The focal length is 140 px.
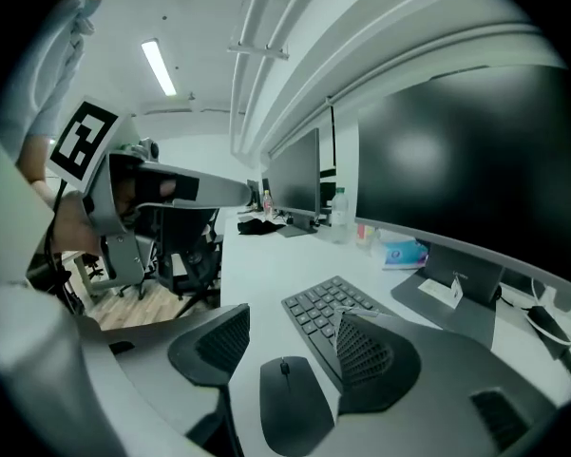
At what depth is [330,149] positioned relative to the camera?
106.3 centimetres

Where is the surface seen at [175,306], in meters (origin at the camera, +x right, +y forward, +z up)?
(-1.101, 1.115, -0.753)

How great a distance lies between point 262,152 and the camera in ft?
7.83

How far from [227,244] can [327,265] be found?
434 mm

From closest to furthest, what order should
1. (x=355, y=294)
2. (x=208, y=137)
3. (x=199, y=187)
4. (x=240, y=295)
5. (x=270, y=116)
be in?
(x=199, y=187) → (x=355, y=294) → (x=240, y=295) → (x=270, y=116) → (x=208, y=137)

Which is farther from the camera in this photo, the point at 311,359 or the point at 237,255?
the point at 237,255

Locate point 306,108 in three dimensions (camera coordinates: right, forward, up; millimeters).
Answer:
(178, 1097, 1095)

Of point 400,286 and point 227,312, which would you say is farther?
point 400,286

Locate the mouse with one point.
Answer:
[293, 406]

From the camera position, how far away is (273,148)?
220.0 cm

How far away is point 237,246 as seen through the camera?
0.57 metres

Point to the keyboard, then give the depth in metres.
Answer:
[324, 309], 0.197 metres

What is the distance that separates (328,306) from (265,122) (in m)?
2.10

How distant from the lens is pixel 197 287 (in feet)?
2.89

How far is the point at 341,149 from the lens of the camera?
949 millimetres

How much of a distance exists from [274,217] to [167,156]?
2.83 meters

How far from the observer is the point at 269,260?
422 millimetres

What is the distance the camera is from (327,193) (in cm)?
116.1

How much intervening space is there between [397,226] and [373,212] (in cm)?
6.9
